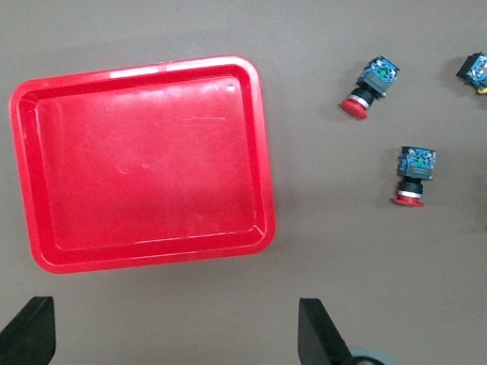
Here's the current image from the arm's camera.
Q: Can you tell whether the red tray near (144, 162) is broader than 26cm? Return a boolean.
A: True
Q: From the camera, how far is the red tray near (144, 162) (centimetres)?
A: 57.2
